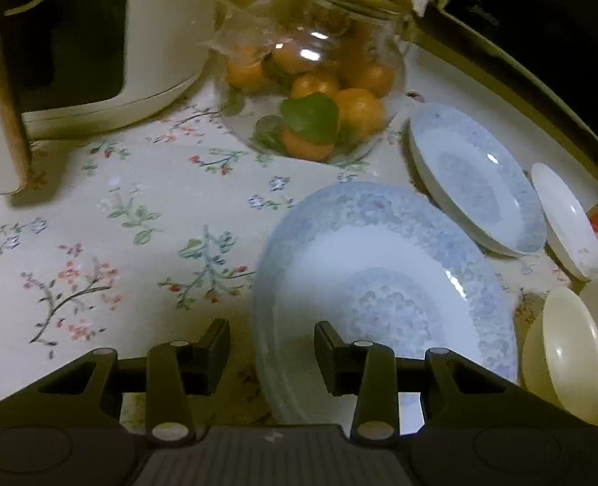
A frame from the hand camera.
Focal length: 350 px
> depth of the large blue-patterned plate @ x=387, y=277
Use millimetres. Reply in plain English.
Seen from the camera, the large blue-patterned plate @ x=387, y=277 lies at a depth of 201mm.
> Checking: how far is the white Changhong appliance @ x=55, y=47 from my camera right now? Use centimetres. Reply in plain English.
The white Changhong appliance @ x=55, y=47 sits 12.7cm from the camera.
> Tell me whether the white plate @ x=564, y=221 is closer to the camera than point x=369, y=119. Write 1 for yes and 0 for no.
0
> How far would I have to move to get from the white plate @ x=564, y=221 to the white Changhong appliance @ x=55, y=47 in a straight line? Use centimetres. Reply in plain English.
The segment joining the white plate @ x=564, y=221 and the white Changhong appliance @ x=55, y=47 has a length of 57.8cm.
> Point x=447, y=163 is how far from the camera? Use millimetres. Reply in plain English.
The estimated depth of point x=447, y=163 from the camera is 317mm.
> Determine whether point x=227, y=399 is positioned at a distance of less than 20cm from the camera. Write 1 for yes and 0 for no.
1
